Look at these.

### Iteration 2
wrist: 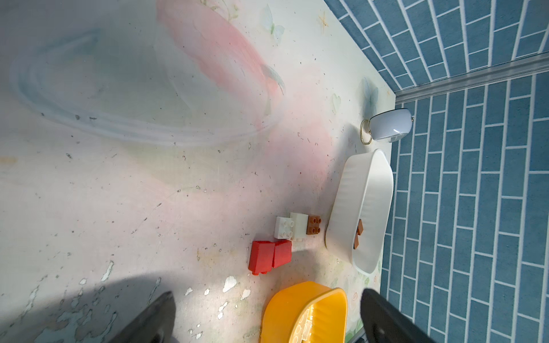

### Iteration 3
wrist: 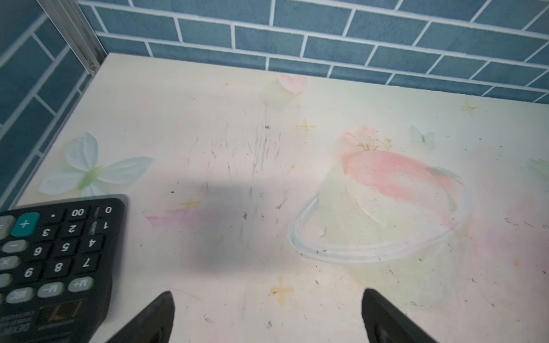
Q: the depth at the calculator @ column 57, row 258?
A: approx. 178 mm
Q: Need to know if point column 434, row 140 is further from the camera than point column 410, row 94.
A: no
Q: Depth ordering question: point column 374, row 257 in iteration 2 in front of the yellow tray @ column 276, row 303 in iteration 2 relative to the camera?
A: no
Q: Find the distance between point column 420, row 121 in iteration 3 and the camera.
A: approx. 337 mm
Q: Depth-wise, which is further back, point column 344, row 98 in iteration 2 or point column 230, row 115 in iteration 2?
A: point column 344, row 98 in iteration 2
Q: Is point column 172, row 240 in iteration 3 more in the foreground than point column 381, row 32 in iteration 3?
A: yes
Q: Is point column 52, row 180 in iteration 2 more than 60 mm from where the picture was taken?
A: yes
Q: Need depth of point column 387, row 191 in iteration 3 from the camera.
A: approx. 266 mm
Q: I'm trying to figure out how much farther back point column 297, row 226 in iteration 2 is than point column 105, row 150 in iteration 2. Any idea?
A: approx. 155 mm
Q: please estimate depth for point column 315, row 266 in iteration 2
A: approx. 396 mm
